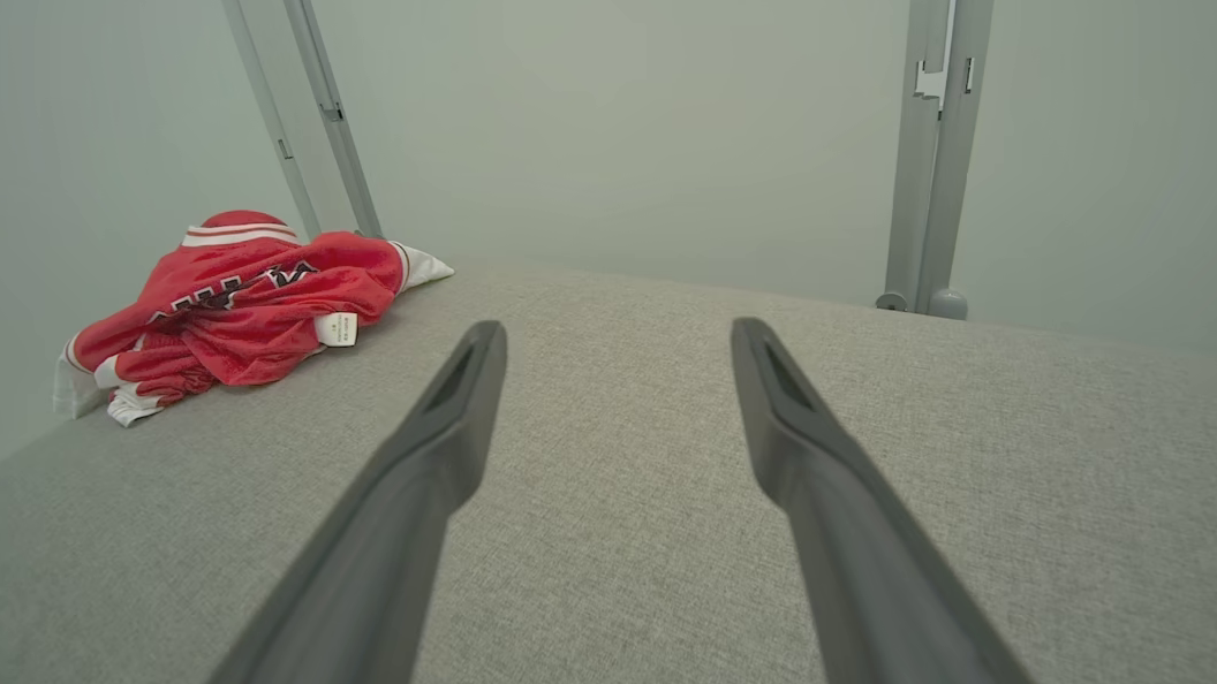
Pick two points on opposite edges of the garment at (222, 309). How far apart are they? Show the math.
Real size ≈ 27.7 cm
Endpoints: (55, 389), (371, 238)
Size in pixels = sqrt((371 - 55)^2 + (389 - 238)^2) = 350 px
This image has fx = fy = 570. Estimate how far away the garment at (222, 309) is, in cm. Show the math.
Depth = focal length * real size / size in pixels = 570 * 27.7 / 350 = 45.1 cm
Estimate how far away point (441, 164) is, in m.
1.009
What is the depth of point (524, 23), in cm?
79.9
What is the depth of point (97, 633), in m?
0.262
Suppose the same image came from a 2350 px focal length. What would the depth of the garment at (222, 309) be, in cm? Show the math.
Depth = focal length * real size / size in pixels = 2350 * 27.7 / 350 = 186.0 cm
